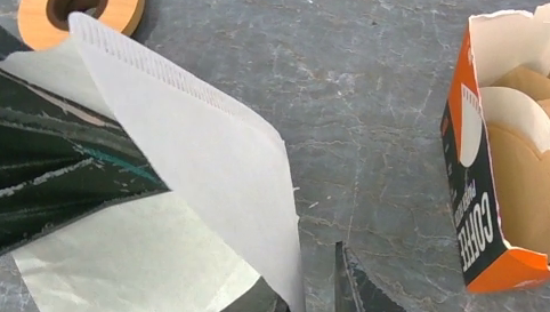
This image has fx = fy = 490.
Camera distance of the spot at pixel <539, 189>? Don't use digits. -> twenty-five centimetres
Can you tell how far the spot at pixel <285, 294> is from the camera? Don't use digits. -> ten centimetres
In terms of distance to the camera, which is greater: the spot at pixel <410, 221> or the spot at pixel <192, 278>? -> the spot at pixel <410, 221>
Which of the two, the spot at pixel <358, 223> or the spot at pixel <29, 236>, is further from the camera? -> the spot at pixel <358, 223>
The spot at pixel <29, 236> is how far from the spot at pixel <358, 223>? Don't use digits. -> twenty-six centimetres
Roughly how far is the spot at pixel <253, 41> from the spot at pixel <192, 278> in the actual scene? Don't use digits. -> thirty-two centimetres
i need the depth for the spot at pixel <253, 41>
Don't use digits. -> forty-six centimetres
